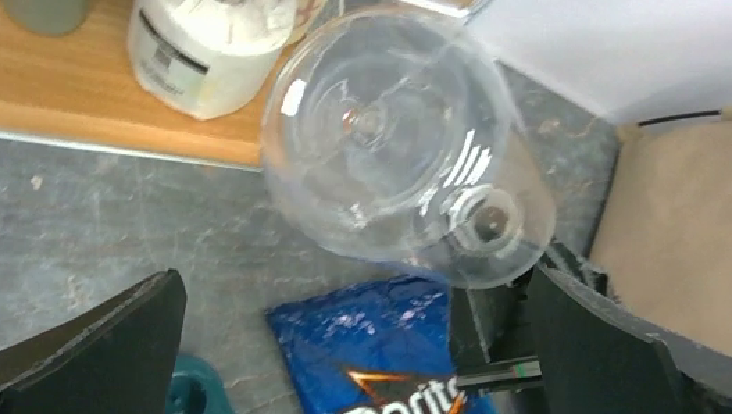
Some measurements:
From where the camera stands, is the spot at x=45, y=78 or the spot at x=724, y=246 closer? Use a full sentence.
Of the spot at x=45, y=78 and the spot at x=724, y=246, nearest the camera position is the spot at x=45, y=78.
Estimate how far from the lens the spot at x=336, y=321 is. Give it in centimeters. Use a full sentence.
Along the camera's viewing axis, the spot at x=336, y=321 is 48.2 centimetres out.
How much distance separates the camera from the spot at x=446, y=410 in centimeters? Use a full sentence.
The distance from the camera to the spot at x=446, y=410 is 47.4 centimetres.
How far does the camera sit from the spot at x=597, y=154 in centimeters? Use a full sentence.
Relative to the camera, the spot at x=597, y=154 sits at a depth of 72.8 centimetres.
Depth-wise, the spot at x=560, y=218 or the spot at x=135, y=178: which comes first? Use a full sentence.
Of the spot at x=135, y=178 and the spot at x=560, y=218, the one nearer the lens is the spot at x=135, y=178.
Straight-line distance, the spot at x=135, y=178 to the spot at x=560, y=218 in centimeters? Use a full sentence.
The Euclidean distance from the spot at x=135, y=178 to the spot at x=560, y=218 measures 44.3 centimetres.
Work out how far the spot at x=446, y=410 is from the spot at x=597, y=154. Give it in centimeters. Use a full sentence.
Measured point to point, the spot at x=446, y=410 and the spot at x=597, y=154 are 40.2 centimetres apart.
